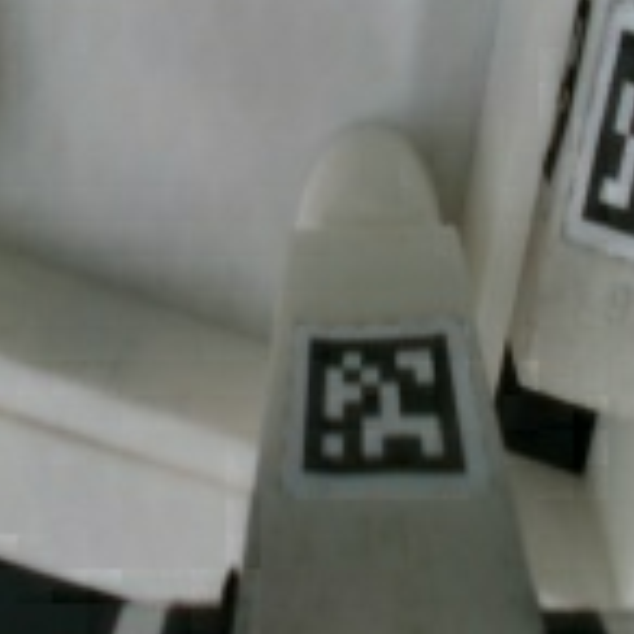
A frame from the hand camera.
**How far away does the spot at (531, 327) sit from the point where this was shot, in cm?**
12.8 cm or so.

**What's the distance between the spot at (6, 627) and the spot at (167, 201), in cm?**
My estimate is 8.8 cm.

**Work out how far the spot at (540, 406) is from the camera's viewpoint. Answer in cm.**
16.5 cm, roughly.

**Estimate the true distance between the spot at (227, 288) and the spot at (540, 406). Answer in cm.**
Straight line: 7.7 cm.

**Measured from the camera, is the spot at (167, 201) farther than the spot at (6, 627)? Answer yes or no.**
no

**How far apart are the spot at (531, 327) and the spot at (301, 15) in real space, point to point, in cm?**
roughly 5.8 cm

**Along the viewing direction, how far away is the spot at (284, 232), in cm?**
15.4 cm.

